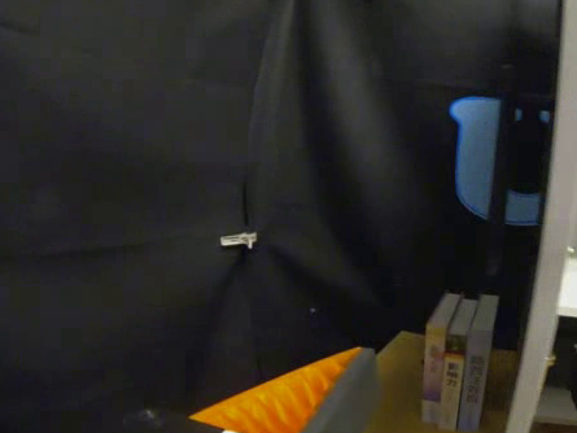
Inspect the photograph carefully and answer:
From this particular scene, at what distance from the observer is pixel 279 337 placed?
1.193 metres

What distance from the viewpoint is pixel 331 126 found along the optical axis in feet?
3.273

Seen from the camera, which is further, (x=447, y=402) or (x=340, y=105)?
(x=340, y=105)

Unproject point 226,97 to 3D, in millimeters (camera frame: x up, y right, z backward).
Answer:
(305, -165, -964)

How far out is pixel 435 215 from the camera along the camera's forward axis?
93.8cm

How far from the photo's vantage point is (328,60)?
0.959 metres

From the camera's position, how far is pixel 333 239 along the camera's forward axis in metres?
1.084

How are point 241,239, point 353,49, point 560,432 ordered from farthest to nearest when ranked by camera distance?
point 241,239 → point 353,49 → point 560,432

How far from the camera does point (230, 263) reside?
1.076 metres

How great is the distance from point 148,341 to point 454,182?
84.1 cm

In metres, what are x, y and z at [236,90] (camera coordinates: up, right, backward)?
(0.334, -0.144, -0.981)

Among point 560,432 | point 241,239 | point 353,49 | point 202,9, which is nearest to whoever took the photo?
point 560,432

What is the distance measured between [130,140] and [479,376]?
796 millimetres

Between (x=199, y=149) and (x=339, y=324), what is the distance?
0.638 m

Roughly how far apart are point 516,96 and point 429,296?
23.58 inches

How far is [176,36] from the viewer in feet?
2.663

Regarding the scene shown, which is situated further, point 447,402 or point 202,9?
point 202,9

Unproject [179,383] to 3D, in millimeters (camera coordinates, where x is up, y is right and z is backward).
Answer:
(-469, -323, -970)

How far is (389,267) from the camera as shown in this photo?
40.57 inches

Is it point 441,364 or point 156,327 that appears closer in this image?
point 441,364

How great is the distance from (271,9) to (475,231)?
2.712ft

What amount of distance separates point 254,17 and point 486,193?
0.761m

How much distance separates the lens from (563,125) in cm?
16.9
